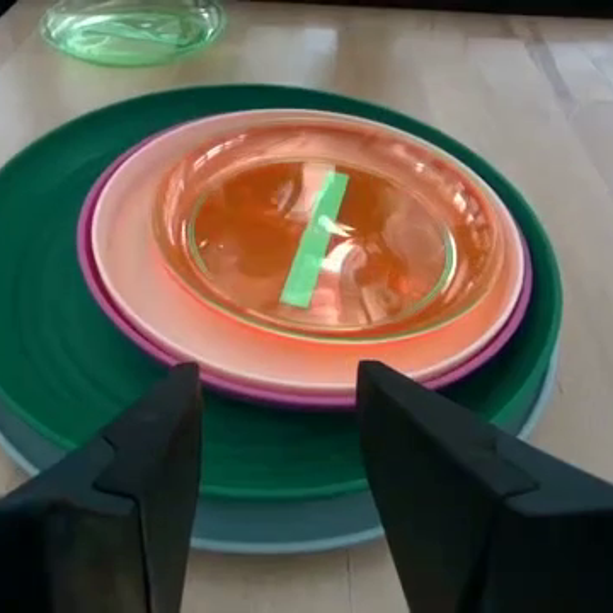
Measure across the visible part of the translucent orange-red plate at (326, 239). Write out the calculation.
Real size: about 14.7 cm
Edges: (154, 229), (501, 229)
Size in the image = 501 - 154 = 347 px
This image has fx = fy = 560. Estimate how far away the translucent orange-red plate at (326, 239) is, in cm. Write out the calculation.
Depth = focal length * real size / size in the image = 560 * 14.7 / 347 = 23.7 cm
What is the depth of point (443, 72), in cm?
43.3
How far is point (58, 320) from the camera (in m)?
0.228
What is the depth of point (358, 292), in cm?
23.3
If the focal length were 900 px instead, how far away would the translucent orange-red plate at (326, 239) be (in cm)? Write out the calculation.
Depth = focal length * real size / size in the image = 900 * 14.7 / 347 = 38.1 cm
